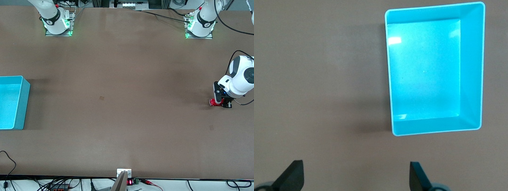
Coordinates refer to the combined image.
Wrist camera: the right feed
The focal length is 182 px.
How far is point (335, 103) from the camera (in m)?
0.569
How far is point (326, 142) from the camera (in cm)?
59.2
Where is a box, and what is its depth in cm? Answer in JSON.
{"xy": [472, 66], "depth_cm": 49.8}
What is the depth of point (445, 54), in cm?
54.2
